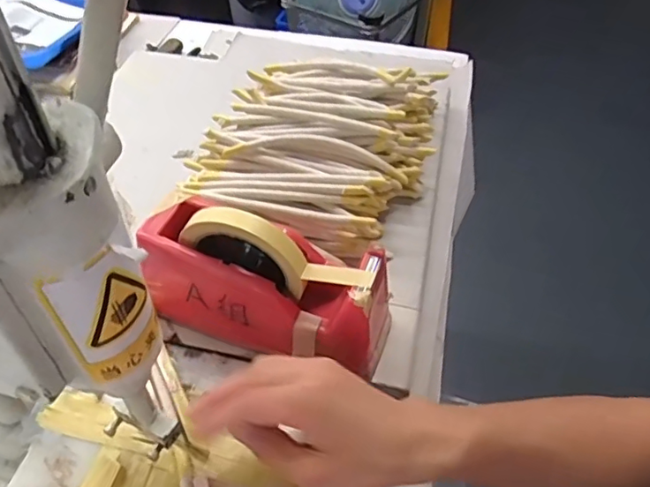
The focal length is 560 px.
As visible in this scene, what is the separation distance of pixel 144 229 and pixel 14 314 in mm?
215

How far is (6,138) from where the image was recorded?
0.189 metres

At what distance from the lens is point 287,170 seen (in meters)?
0.541

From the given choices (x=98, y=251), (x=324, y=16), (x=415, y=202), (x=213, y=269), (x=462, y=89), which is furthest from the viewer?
(x=324, y=16)

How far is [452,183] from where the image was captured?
65.3 cm

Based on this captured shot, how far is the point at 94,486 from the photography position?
15.23 inches

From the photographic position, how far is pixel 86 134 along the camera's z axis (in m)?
0.223

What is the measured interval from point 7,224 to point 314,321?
0.263m

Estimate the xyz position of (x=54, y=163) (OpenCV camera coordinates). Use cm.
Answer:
(-10.2, -3.0, 20.8)

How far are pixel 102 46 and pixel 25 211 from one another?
0.348 ft

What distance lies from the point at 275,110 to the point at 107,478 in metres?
0.375

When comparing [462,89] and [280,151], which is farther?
[462,89]

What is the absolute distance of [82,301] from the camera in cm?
24.1

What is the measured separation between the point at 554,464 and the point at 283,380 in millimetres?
195

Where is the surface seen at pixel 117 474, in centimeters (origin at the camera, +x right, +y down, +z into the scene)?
(-14.6, 16.3, 39.0)

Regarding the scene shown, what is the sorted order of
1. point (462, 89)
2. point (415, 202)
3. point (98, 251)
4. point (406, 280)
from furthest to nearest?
point (462, 89) → point (415, 202) → point (406, 280) → point (98, 251)

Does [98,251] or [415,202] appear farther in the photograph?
[415,202]

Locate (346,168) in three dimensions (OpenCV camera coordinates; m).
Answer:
(0.021, -0.073, 0.535)

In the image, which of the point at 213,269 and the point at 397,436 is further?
the point at 213,269

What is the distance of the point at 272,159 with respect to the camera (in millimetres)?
550

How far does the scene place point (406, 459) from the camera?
343 mm

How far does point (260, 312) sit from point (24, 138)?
0.253m

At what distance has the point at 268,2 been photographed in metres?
2.001
